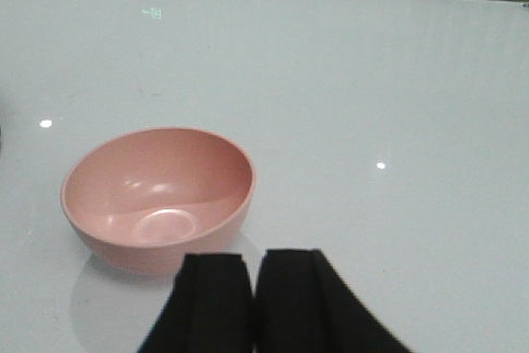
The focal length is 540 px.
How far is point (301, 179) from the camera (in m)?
0.48
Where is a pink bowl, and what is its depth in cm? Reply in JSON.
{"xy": [158, 195], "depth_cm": 43.6}
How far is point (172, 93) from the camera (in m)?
0.61
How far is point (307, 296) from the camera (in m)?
0.09
